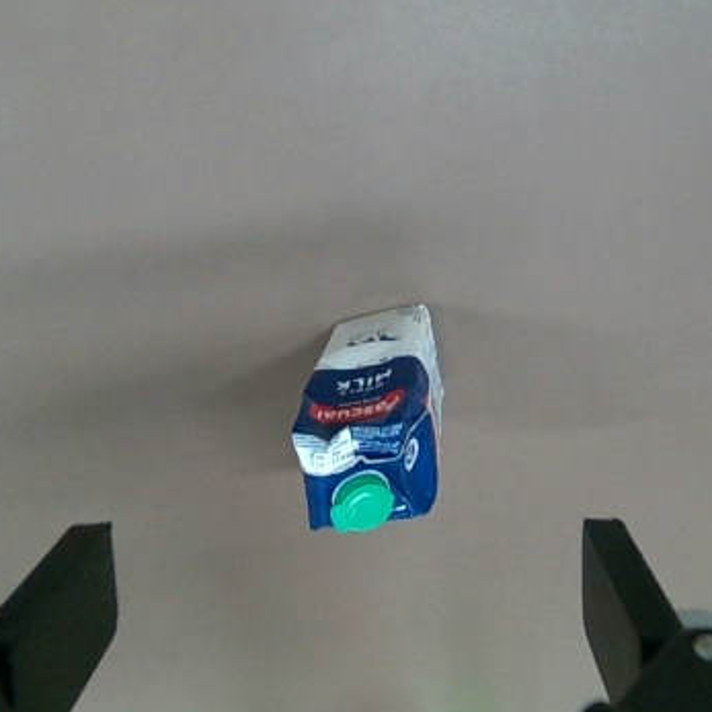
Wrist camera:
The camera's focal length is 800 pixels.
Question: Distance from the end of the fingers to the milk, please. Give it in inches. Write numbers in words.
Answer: ten inches

